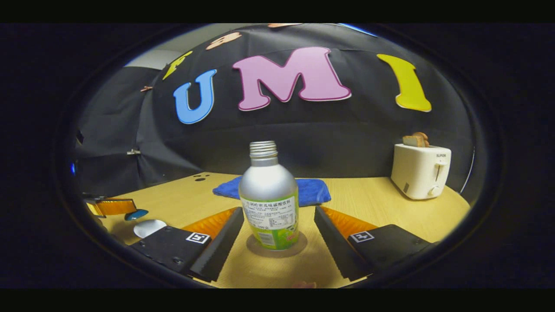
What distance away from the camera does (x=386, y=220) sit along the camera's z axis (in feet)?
0.587

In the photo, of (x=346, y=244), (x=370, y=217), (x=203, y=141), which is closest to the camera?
(x=346, y=244)

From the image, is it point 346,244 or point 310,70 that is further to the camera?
point 310,70

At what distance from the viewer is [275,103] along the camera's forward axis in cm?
40.1

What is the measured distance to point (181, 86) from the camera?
0.421 metres

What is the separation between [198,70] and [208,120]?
287 mm

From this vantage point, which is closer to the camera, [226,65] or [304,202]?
[304,202]

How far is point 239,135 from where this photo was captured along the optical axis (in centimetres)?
48.3

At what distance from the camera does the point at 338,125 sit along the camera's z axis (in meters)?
0.370

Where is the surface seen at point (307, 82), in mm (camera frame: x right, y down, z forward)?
(87, -261, 344)

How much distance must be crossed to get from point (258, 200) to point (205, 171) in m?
0.593

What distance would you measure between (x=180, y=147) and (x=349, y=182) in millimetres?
737

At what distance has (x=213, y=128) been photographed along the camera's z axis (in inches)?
19.63

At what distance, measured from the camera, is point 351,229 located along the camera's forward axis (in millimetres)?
92

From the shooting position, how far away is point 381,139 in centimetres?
33.8

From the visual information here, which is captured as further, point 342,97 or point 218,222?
point 342,97

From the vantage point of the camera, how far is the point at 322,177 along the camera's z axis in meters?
0.471

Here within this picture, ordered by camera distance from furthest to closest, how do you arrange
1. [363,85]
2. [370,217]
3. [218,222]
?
[363,85] → [370,217] → [218,222]

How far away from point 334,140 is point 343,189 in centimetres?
16.8

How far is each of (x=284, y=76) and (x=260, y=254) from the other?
496mm

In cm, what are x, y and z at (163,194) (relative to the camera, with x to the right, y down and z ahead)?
(-42.6, 14.6, 35.9)

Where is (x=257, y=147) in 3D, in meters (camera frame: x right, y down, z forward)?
(-0.022, -0.015, 0.140)

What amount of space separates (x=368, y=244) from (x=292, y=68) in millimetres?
475
